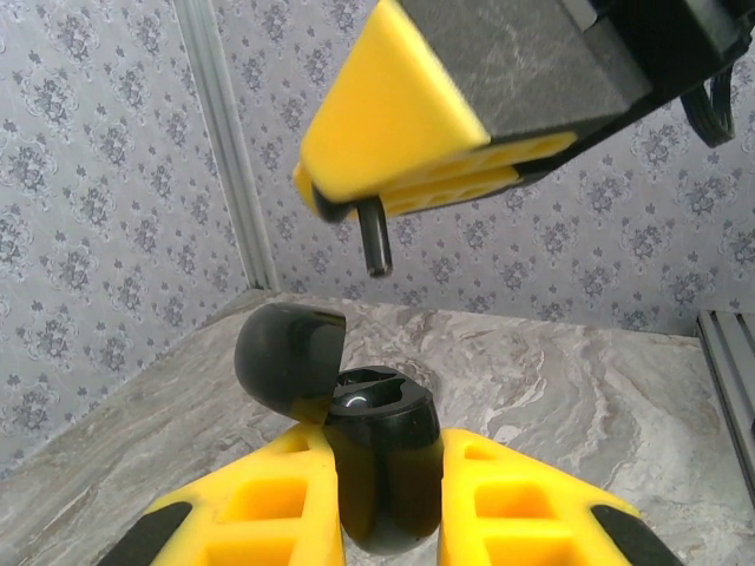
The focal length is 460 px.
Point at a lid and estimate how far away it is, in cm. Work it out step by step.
Pixel: (289, 344)
Edges: (277, 412), (298, 304)
Size in the image = √((298 - 277)² + (412 - 304)²) = 110 px
Physical size ≈ 1.9 cm
Depth = focal length × physical size / size in the image = 460 × 1.9 / 110 = 7.9 cm
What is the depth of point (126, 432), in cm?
54.4
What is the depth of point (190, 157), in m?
0.740
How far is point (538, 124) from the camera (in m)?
0.093
